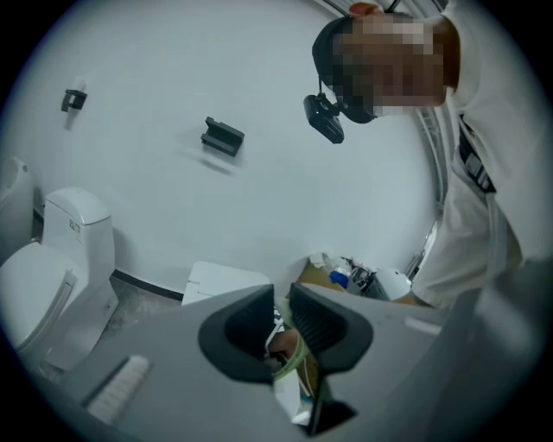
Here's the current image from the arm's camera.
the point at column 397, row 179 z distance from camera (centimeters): 99
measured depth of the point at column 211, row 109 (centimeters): 45
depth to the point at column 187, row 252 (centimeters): 65
